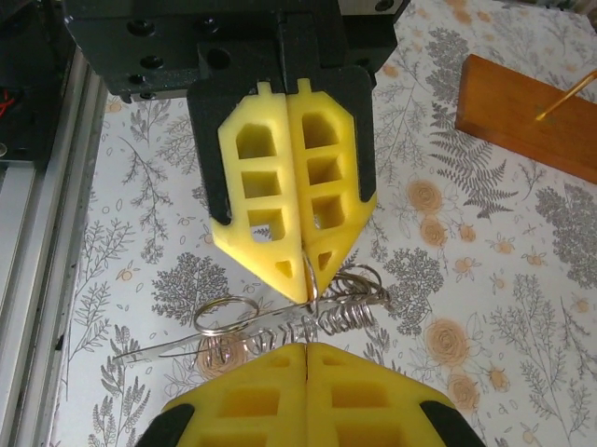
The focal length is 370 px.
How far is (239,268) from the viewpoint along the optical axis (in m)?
0.312

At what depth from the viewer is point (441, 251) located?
14.17 inches

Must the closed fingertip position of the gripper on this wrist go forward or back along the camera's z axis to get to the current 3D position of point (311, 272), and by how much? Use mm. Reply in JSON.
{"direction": "forward", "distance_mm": 18}

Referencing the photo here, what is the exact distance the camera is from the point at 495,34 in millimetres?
530

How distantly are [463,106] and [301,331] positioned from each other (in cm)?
32.8

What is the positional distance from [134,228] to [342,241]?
0.248 metres

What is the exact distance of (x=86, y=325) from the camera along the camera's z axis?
27.1cm

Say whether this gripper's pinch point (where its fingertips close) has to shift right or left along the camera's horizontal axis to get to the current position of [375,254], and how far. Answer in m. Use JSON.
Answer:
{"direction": "right", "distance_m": 0.069}

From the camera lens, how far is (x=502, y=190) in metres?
0.409

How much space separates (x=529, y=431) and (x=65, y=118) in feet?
1.640

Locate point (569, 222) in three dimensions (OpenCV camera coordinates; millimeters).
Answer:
(306, -1, 411)

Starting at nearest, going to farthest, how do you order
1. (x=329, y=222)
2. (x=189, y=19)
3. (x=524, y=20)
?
(x=189, y=19), (x=329, y=222), (x=524, y=20)

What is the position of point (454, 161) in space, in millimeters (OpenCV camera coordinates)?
(174, -70, 411)

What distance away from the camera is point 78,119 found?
0.345 m

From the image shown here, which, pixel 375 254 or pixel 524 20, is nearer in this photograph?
pixel 375 254

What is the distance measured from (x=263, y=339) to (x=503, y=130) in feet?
1.184

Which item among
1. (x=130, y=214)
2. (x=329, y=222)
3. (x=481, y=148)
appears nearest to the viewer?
(x=329, y=222)

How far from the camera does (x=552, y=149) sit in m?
0.429

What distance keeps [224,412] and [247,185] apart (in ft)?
0.202

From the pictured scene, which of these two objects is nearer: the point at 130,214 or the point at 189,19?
the point at 189,19

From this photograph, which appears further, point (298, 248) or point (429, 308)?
point (429, 308)

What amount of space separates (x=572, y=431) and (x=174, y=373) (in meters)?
0.339

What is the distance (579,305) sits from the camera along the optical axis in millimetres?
367

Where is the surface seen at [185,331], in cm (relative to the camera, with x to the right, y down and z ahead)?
(-9.1, 8.5, 28.3)

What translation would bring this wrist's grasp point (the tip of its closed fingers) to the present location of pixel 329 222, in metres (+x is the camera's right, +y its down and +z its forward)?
(0.008, -0.036, 0.028)

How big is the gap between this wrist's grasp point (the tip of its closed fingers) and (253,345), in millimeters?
209

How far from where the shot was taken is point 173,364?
27.3 centimetres
